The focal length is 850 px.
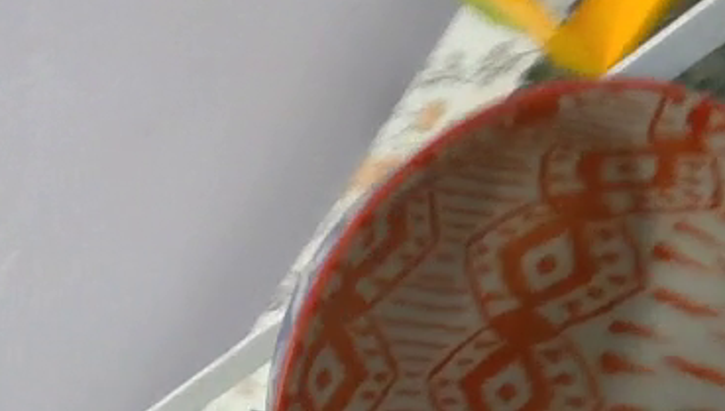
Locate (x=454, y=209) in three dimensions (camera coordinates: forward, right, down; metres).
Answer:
(0.165, 0.017, 0.001)

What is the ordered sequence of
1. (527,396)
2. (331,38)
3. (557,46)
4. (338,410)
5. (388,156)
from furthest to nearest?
(331,38) → (388,156) → (557,46) → (527,396) → (338,410)

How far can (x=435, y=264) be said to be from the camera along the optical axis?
0.550 feet

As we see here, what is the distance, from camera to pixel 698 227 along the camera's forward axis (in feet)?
0.56

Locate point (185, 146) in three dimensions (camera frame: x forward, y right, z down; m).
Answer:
(0.456, -0.095, -0.031)

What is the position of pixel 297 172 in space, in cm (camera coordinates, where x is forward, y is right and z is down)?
(49.0, -3.8, -1.8)

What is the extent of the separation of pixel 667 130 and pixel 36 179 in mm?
342

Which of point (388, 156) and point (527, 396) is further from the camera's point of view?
point (388, 156)

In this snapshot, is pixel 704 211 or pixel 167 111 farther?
pixel 167 111

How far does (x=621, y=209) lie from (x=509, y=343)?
3.5cm

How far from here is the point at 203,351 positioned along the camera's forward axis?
49.1 cm

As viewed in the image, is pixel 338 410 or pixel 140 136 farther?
pixel 140 136

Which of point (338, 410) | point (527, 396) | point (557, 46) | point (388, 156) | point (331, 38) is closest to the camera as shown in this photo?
point (338, 410)

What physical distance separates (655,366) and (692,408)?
11mm

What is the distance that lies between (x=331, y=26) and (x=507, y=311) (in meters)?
0.32

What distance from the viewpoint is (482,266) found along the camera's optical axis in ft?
0.56

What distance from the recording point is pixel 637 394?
0.603ft

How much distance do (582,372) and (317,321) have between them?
70 mm

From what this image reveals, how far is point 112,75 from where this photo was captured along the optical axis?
0.43 metres

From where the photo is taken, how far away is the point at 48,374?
0.45 meters

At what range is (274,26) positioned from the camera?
460 mm

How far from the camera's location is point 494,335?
7.03 inches

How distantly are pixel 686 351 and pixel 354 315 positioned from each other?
73 millimetres
